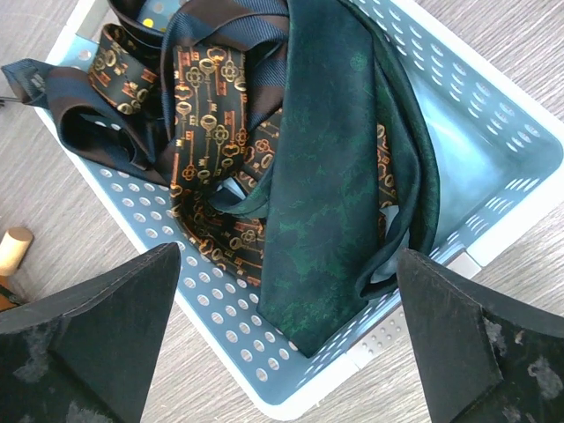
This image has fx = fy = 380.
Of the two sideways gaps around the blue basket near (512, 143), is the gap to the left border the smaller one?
No
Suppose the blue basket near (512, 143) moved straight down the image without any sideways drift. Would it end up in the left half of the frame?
No
